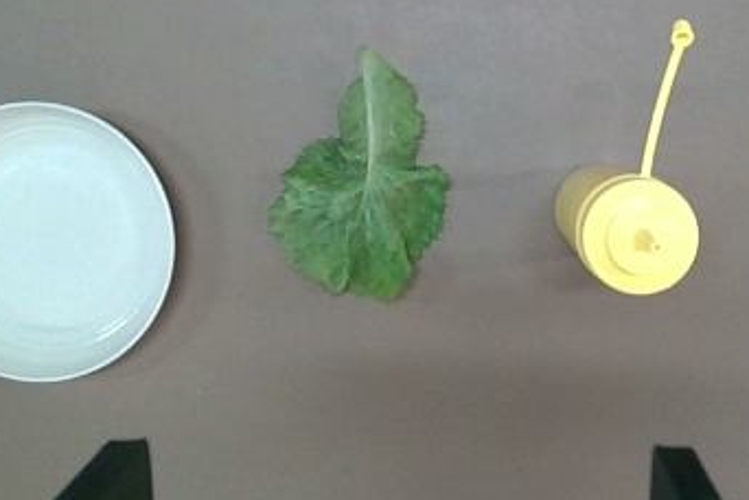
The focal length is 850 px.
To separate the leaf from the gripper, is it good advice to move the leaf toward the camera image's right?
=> no
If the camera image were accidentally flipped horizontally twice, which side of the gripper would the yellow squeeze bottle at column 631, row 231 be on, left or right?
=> right
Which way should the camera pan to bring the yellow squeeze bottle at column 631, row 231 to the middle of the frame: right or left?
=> right
